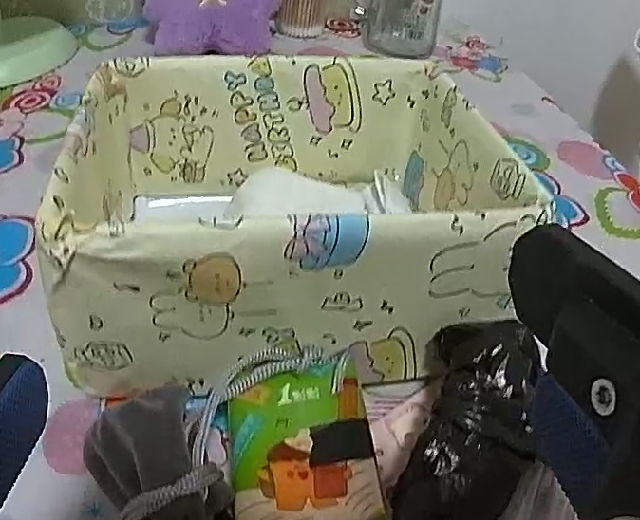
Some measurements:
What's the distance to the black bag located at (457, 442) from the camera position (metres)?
Estimated at 0.202 m.
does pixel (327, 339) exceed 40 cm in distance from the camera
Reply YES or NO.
NO.
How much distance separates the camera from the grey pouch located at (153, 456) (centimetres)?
It's 18.5 cm away.
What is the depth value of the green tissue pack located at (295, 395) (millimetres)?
The camera is 226 mm from the green tissue pack located at (295, 395).
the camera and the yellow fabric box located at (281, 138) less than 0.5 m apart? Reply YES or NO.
YES.
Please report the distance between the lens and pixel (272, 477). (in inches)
Somewhere near 7.9 in.
